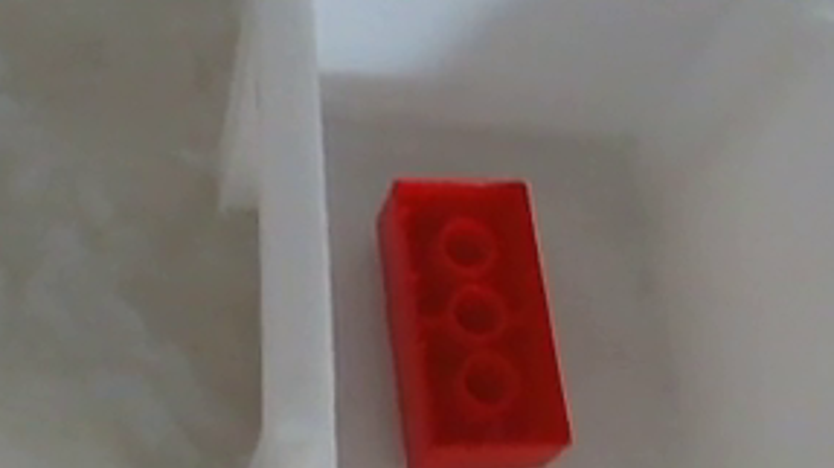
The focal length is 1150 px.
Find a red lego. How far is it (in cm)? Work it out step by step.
Position in the image: (460, 251)
Endpoints: (390, 335), (548, 314)
Size in pixels = sqrt((548 - 390)**2 + (335 - 314)**2) = 159 px
Real size ~ 3.5 cm
Depth = focal length * real size / size in pixels = 1150 * 3.5 / 159 = 25.3 cm
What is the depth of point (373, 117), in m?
0.28
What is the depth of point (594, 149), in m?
0.30
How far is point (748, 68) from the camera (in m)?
0.25
